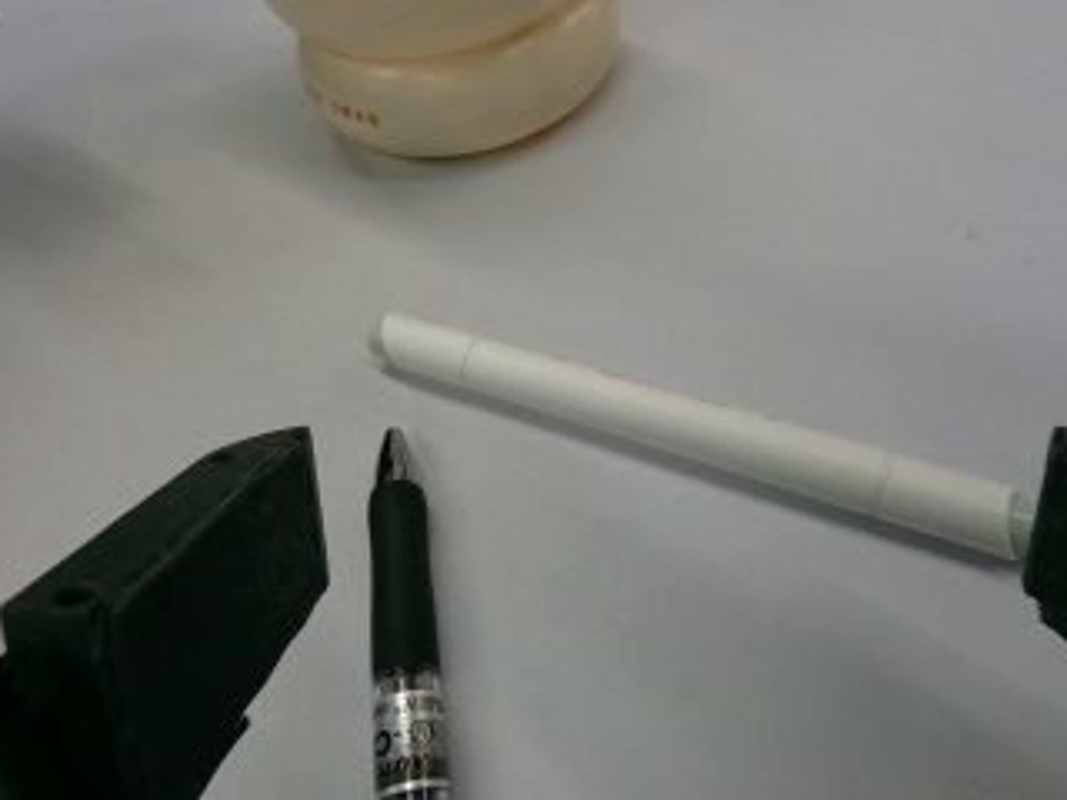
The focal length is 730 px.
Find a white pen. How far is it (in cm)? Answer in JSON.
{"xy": [701, 431], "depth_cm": 14.5}
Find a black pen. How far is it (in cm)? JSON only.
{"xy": [401, 635], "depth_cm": 12.7}
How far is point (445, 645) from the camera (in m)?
0.14
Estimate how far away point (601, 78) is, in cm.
23.9
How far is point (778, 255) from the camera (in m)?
0.18
